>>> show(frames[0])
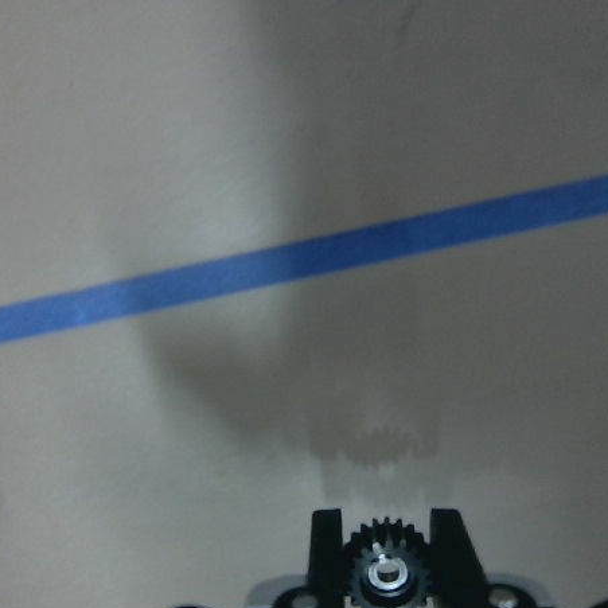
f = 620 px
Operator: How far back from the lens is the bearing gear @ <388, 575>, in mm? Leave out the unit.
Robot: 151
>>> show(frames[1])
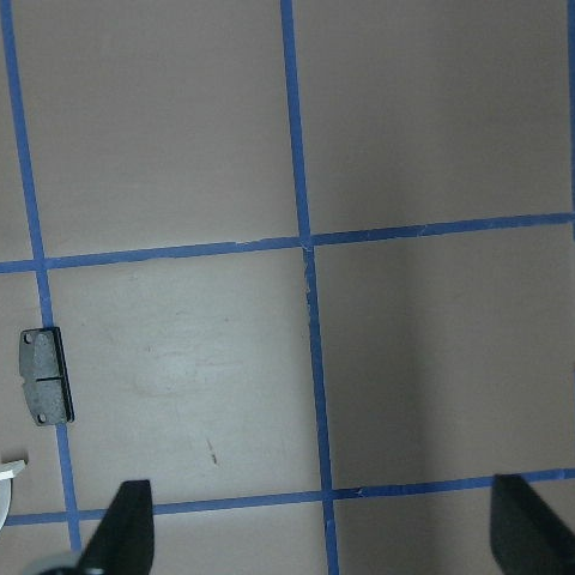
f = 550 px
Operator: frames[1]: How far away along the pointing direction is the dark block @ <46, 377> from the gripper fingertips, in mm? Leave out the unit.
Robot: 337
